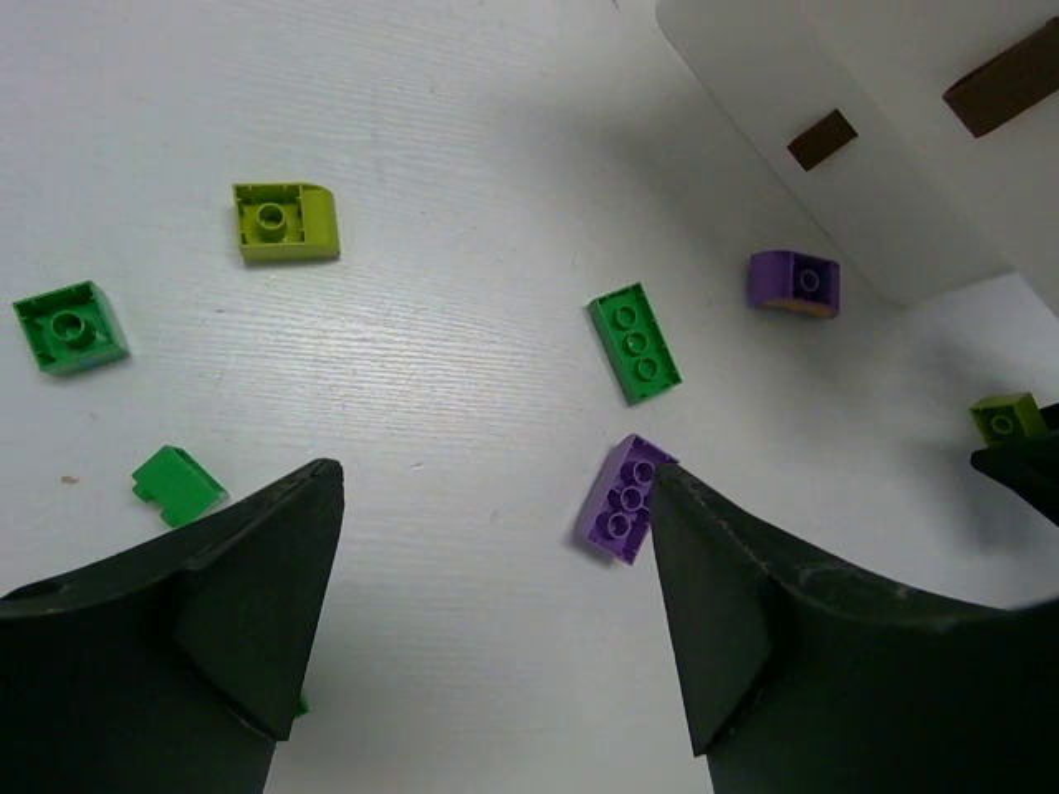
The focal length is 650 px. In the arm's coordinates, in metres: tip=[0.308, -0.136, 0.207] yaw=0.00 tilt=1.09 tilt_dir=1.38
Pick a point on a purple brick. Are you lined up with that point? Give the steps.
Purple brick: pixel (626, 497)
Going straight down, the gripper lands at: (381, 499)
Error right in the picture ≈ 0.130 m
Error up in the picture ≈ 0.002 m
Picture right, in the arm's axes = (cos(yaw), sin(yaw)) = (cos(0.00), sin(0.00)) = (1.000, 0.000)
Picture up, in the arm's axes = (-sin(yaw), cos(yaw)) = (0.000, 1.000)
Move = error right × picture right + error up × picture up = 0.130 × (1.000, 0.000) + 0.002 × (0.000, 1.000) = (0.130, 0.002) m
Target = tip + move = (0.308, -0.136) + (0.130, 0.002) = (0.438, -0.134) m
Distance to move = √(0.130² + 0.002²) = 0.130 m
Lined up (within 0.02 m)? 0.130 ≥ 0.02, so no
